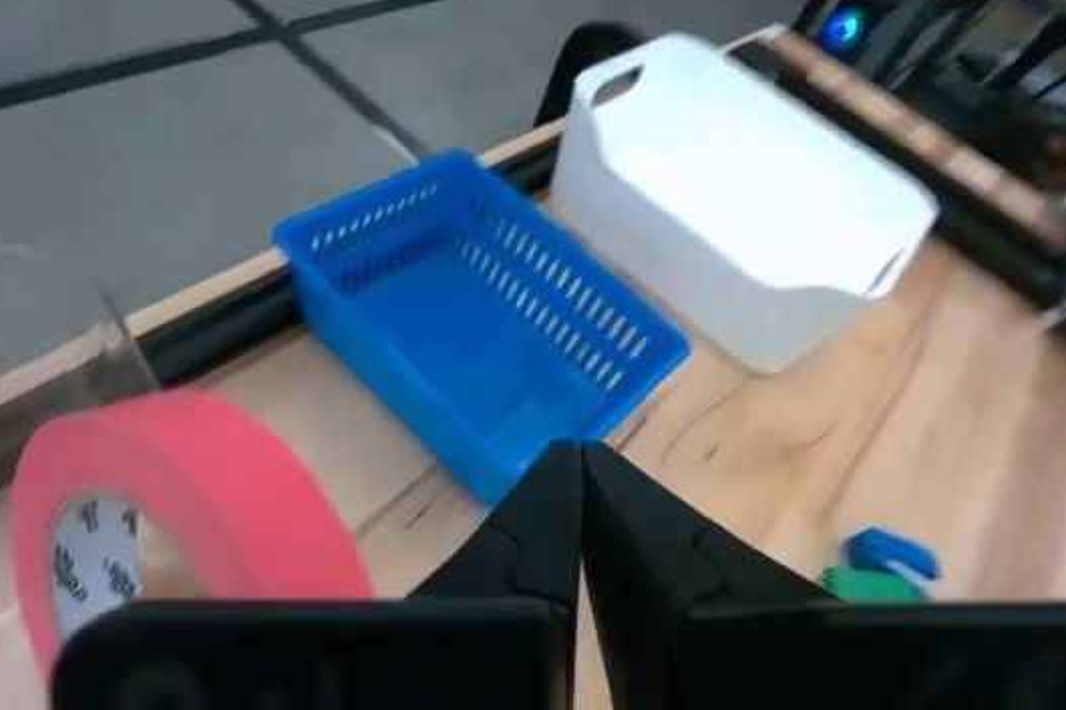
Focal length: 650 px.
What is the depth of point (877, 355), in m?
0.411
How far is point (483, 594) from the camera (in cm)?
5.9
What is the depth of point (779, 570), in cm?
6.4
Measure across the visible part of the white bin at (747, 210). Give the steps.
True size ≈ 18.3 cm
Edges: (574, 101), (873, 301)
Apparent size = √((873 - 574)² + (301 - 101)²) = 360 px
